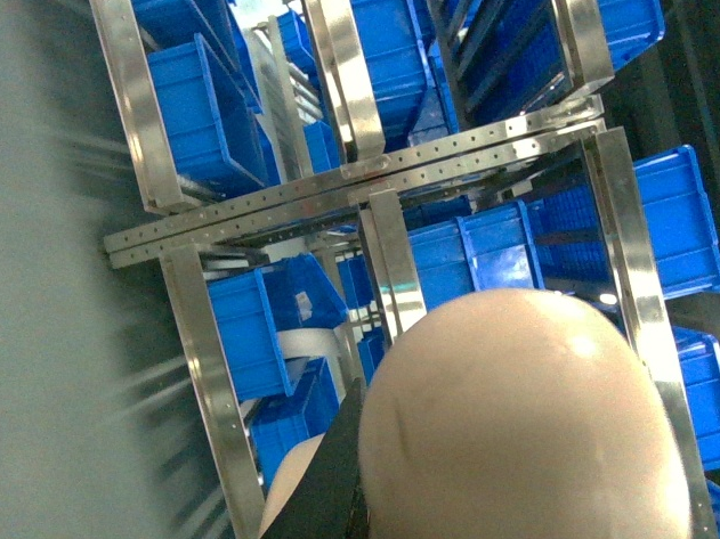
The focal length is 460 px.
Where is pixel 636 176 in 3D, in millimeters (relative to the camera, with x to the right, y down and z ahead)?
(660, -224, 1084)

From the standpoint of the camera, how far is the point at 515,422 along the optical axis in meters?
0.06

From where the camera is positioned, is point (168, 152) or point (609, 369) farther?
point (168, 152)

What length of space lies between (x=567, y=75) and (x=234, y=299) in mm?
1018

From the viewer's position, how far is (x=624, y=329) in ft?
3.63

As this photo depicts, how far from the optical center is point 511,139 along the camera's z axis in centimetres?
121.5

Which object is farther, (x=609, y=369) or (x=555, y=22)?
(x=555, y=22)

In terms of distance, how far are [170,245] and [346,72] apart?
0.67m

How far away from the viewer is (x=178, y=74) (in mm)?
1239

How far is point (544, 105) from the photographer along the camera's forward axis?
1286mm

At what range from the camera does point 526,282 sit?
1.16 m

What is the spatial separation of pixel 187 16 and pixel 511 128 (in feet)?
3.02

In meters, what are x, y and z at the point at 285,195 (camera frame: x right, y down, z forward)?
(-0.206, -0.205, 1.285)

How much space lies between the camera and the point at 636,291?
1097 millimetres

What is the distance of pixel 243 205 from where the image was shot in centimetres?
129.8

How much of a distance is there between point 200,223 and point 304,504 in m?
1.34

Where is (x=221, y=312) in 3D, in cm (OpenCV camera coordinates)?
(-37.1, 11.8, 124.0)

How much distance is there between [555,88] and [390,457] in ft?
4.56

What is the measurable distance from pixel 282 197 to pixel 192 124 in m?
0.30

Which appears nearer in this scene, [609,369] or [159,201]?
[609,369]

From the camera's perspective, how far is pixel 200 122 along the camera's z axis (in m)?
1.24
